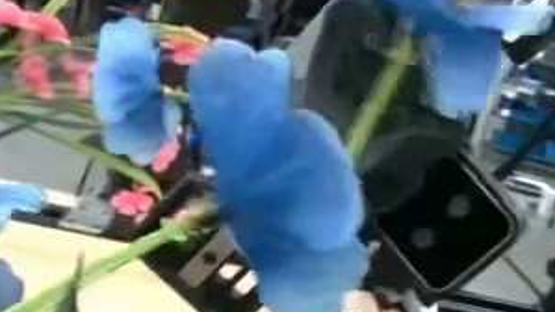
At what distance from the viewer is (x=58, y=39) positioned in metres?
0.46

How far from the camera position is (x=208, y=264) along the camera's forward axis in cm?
24.1

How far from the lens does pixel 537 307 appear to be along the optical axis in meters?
0.83

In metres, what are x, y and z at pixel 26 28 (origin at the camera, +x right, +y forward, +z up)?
(-0.175, 0.456, 0.088)

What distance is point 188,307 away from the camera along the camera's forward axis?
34.0cm

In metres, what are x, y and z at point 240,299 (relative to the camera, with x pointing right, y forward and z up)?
(-0.015, 0.245, -0.059)

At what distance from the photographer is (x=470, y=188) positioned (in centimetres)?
23.5

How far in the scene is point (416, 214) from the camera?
9.45 inches

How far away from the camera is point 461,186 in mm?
236

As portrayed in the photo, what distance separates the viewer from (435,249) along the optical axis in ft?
0.77

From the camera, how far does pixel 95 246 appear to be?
0.40 meters
